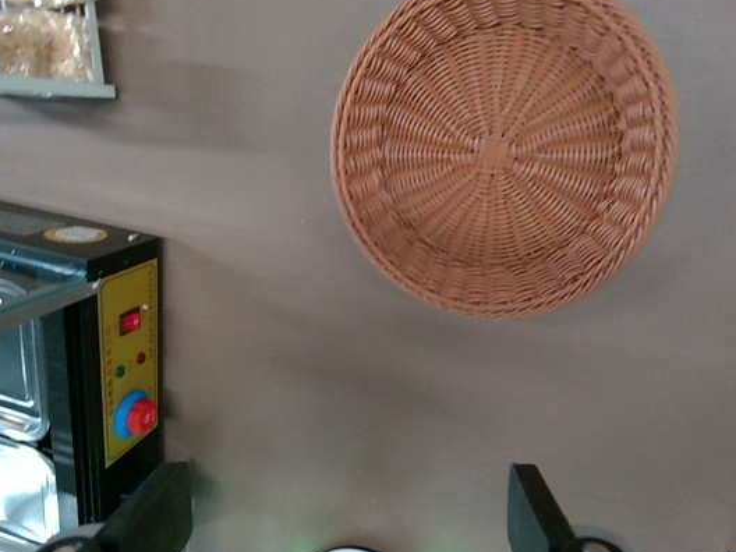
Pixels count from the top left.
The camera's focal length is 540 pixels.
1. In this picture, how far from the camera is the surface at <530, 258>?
About 52 cm
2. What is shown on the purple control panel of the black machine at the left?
The control panel is yellow rather than purple, and it carries a red switch, small indicator lights and a red knob with a blue base.
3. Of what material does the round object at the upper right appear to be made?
It appears to be made of woven wicker or a similar wicker-like material.
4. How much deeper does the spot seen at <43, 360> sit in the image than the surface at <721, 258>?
About 10 cm
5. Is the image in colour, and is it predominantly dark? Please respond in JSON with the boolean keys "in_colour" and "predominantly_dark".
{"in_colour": true, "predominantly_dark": false}
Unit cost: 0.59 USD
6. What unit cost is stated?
0.59 USD
